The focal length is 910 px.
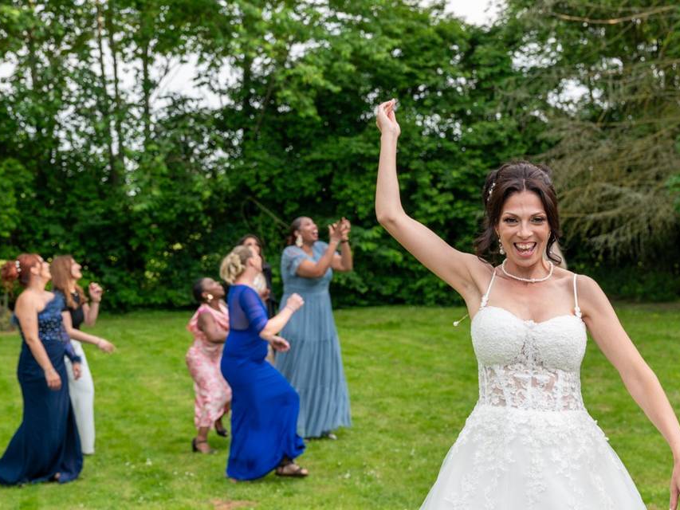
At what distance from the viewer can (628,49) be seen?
22797 millimetres

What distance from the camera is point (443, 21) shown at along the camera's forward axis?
967 inches

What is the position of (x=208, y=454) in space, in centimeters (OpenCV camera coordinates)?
(-129, 196, 893)

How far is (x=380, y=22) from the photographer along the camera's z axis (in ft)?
75.5

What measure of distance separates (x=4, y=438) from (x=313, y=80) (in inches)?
480

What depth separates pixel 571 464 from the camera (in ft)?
11.0

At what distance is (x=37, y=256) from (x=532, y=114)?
16.7m

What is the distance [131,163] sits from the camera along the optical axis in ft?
70.9

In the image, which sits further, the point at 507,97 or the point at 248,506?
the point at 507,97

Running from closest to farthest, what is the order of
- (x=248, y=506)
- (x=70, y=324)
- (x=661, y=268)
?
(x=248, y=506) → (x=70, y=324) → (x=661, y=268)

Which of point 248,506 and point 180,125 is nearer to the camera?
point 248,506

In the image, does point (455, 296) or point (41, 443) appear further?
point (455, 296)

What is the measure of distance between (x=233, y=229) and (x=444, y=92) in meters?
6.78

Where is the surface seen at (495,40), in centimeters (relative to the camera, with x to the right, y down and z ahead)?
(419, -579, 2448)

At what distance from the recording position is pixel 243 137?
78.4 feet

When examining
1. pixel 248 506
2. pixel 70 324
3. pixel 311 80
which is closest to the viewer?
pixel 248 506

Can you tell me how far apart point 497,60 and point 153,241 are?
33.5ft

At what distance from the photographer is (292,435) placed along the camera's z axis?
7.73 metres

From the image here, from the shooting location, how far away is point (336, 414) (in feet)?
31.1

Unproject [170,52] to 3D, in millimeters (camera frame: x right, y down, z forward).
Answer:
(-4293, -5129, 22959)

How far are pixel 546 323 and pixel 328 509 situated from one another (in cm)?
400

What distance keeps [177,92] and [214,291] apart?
15.0 meters

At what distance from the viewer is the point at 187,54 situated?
23.0 m
